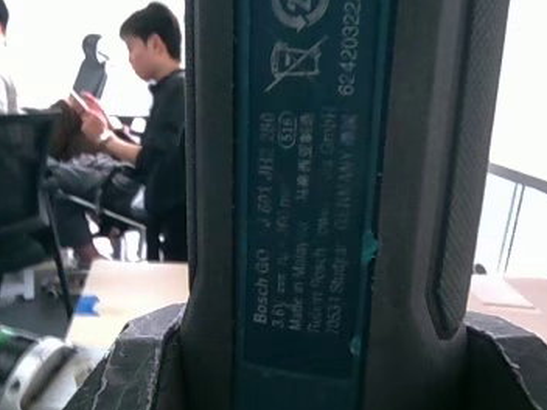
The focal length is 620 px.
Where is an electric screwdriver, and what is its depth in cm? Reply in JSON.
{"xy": [345, 55], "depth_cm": 6.0}
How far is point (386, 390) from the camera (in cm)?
7.1
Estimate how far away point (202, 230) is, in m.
0.069
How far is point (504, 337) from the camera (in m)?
0.075
